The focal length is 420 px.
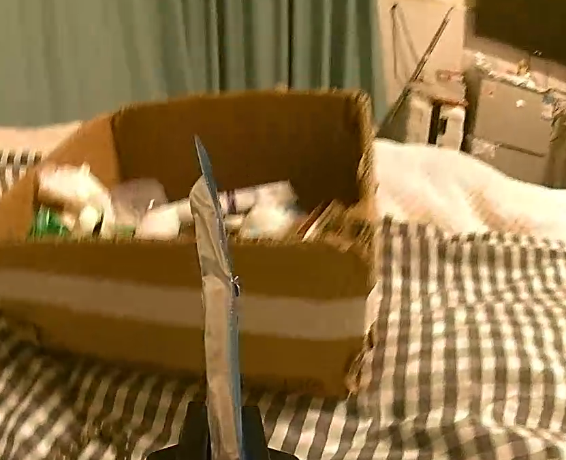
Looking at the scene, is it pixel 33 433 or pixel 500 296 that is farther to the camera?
pixel 500 296

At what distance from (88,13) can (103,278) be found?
1.42 m

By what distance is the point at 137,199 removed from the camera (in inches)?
14.14

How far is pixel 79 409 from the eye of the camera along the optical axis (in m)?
0.27

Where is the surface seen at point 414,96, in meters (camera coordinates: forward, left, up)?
(1.776, -0.600, 0.616)

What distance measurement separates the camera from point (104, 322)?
0.25 m

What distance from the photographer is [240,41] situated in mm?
2245

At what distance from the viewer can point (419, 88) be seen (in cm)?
183.2

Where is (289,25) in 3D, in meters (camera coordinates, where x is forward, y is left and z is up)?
(2.148, -0.068, 1.144)

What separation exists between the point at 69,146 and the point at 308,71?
2.08 m

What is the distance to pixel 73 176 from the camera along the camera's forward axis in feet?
1.06

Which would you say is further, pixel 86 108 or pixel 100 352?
pixel 86 108

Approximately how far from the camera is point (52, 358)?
303 millimetres

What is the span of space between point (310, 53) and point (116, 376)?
7.235 feet

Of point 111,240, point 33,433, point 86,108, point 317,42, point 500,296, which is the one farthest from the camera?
point 317,42

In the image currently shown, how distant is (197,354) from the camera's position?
25.5 centimetres

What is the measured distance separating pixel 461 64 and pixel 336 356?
7.139 feet

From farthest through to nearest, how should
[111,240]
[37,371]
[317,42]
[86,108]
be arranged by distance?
[317,42] > [86,108] > [37,371] > [111,240]

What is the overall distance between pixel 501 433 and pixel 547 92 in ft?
6.90

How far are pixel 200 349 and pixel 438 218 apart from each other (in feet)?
0.97

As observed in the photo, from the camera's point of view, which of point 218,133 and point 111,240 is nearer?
point 111,240

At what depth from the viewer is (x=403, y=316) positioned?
1.074ft

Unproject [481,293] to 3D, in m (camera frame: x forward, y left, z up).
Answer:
(0.366, -0.191, -0.052)
